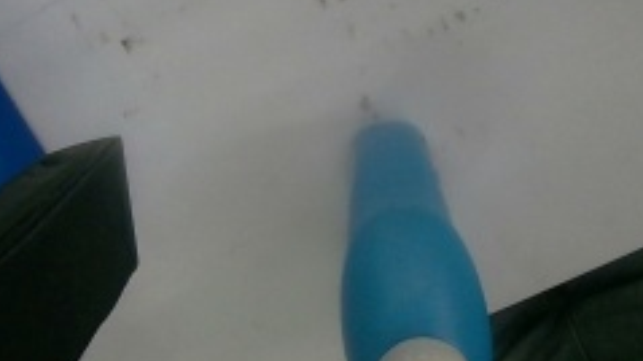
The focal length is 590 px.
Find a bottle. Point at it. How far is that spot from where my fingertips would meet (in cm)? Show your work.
Where the fingertips would meet: pixel (394, 157), depth ~ 11.4 cm
Bottle: pixel (412, 305), depth ~ 19.6 cm
Ahead = object depth - fingertip depth = 19.6 - 11.4 = 8.2 cm
Right of the fingertips ~ 1.3 cm
Down from the fingertips ~ 5.5 cm
Straight-line distance = sqrt(ahead**2 + right**2 + down**2) = sqrt(8.2**2 + 1.3**2 + 5.5**2) = 10.0 cm
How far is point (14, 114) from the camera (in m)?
0.34
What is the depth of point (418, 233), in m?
0.21
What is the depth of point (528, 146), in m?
0.35
